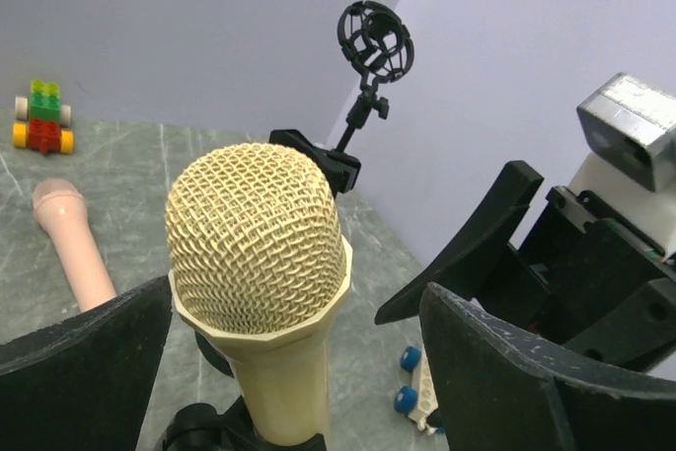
Q1. From the tips of the fingers, how far forward along the approach axis is the pink microphone?
A1. approximately 8.3 in

Q2. The stand located at (201,433) - right of the hand or not? Reply YES or NO.
A2. NO

Q3. What's the left-right separation from the fingertips to the pink microphone?
A3. left 9.7 in

